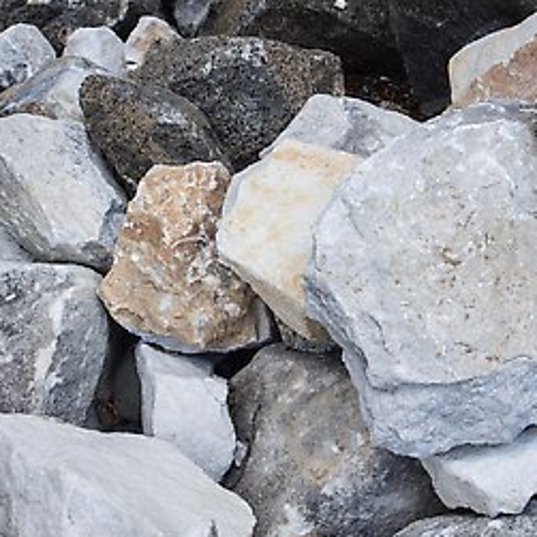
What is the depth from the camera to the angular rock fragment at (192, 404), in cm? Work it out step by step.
Opposite edges: (138, 343), (220, 481)
Actual size parallel to the image plane ≈ 26.9 cm
Apparent size = √((220 − 138)² + (481 − 343)²) = 161 px
Focal length ≈ 1260 px
Distance from the camera = focal length × actual size ÷ apparent size = 1260 × 26.9 ÷ 161 = 210.5 cm
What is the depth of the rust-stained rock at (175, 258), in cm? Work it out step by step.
Opposite edges: (188, 163), (186, 353)
Actual size parallel to the image plane ≈ 33.0 cm
Apparent size = √((188 − 186)² + (353 − 163)²) = 190 px
Distance from the camera = focal length × actual size ÷ apparent size = 1260 × 33.0 ÷ 190 = 218.8 cm
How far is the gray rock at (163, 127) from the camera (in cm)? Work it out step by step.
Opposite edges: (91, 145), (202, 114)
Actual size parallel to the image plane ≈ 21.7 cm
Apparent size = √((202 − 91)² + (145 − 114)²) = 115 px
Distance from the camera = focal length × actual size ÷ apparent size = 1260 × 21.7 ÷ 115 = 237.8 cm
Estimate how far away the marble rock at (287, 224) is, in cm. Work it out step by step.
Opposite edges: (324, 147), (290, 331)
Actual size parallel to the image plane ≈ 30.6 cm
Apparent size = √((324 − 290)² + (331 − 147)²) = 187 px
Distance from the camera = focal length × actual size ÷ apparent size = 1260 × 30.6 ÷ 187 = 206.2 cm
